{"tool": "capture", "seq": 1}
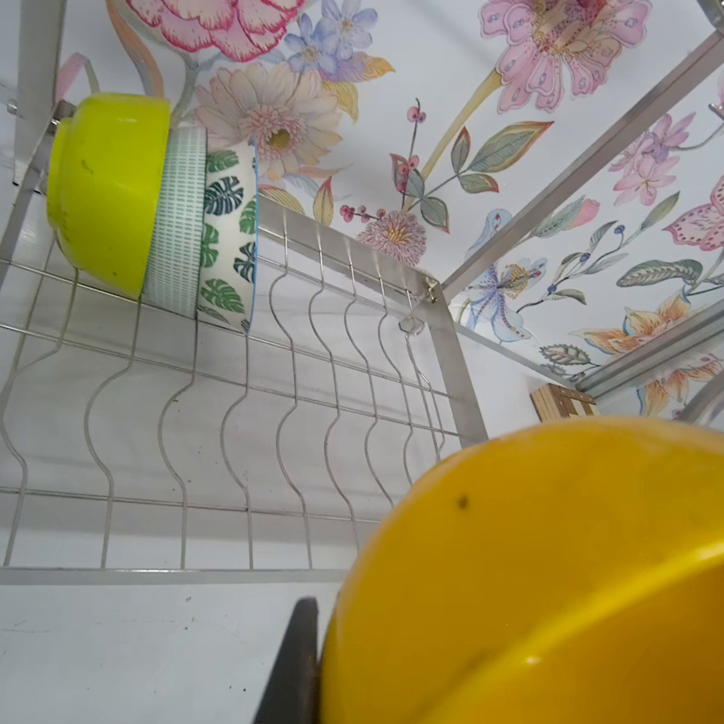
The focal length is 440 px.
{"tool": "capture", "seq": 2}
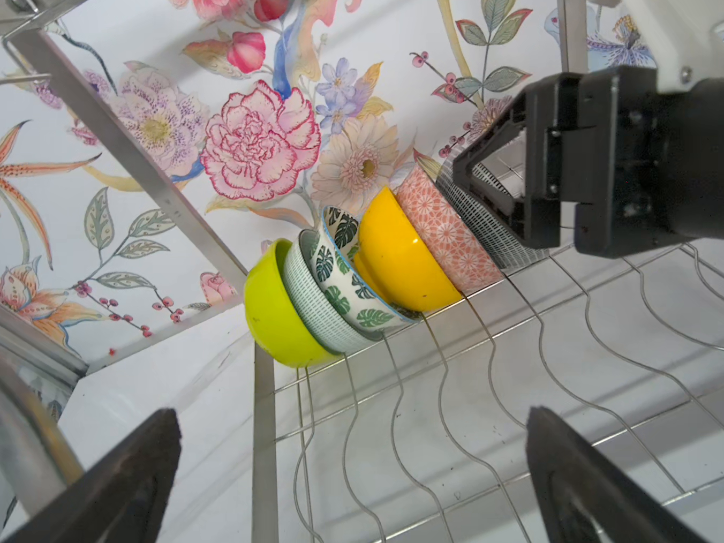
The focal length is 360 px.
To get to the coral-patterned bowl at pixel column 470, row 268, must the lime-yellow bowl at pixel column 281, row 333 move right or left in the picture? right
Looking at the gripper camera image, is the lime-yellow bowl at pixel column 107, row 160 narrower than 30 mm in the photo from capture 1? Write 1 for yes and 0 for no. 0
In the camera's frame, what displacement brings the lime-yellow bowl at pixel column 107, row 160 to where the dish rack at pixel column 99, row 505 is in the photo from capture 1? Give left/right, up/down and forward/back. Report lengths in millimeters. left: 22; down: 172; forward: 34
